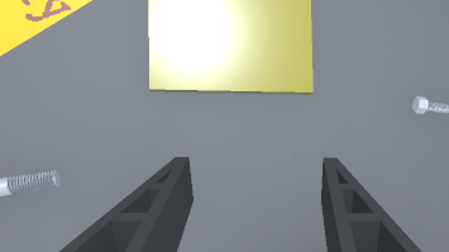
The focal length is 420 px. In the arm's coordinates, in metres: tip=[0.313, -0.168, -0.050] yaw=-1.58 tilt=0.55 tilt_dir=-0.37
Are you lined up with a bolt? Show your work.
Bolt: pixel (425, 106)
Spot straight below the gripper: (251, 178)
Offset right in the image ~ 0.071 m
Offset up in the image ~ 0.031 m
Image right, in the arm's axes = (cos(yaw), sin(yaw)) = (cos(-1.58), sin(-1.58)) = (-0.009, -1.000)
Image up, in the arm's axes = (-sin(yaw), cos(yaw)) = (1.000, -0.009)
Move = offset right * image right + offset up * image up = 0.071 * (-0.009, -1.000) + 0.031 * (1.000, -0.009) = (0.030, -0.071) m
New position = tip + move = (0.313, -0.168) + (0.030, -0.071) = (0.343, -0.239) m
Distance to move = sqrt(0.030**2 + (-0.071)**2) = 0.077 m
Lined up (within 0.02 m)? 0.077 >= 0.02, so no
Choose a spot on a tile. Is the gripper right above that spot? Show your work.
Tile: pixel (229, 12)
Spot straight below the gripper: (251, 178)
Offset right in the image ~ -0.011 m
Offset up in the image ~ 0.063 m
Image right, in the arm's axes = (cos(yaw), sin(yaw)) = (cos(-1.58), sin(-1.58)) = (-0.009, -1.000)
Image up, in the arm's axes = (-sin(yaw), cos(yaw)) = (1.000, -0.009)
Move = offset right * image right + offset up * image up = -0.011 * (-0.009, -1.000) + 0.063 * (1.000, -0.009) = (0.063, 0.010) m
New position = tip + move = (0.313, -0.168) + (0.063, 0.010) = (0.376, -0.158) m
Distance to move = sqrt(0.063**2 + 0.010**2) = 0.064 m
Lined up (within 0.02 m)? 0.064 >= 0.02, so no
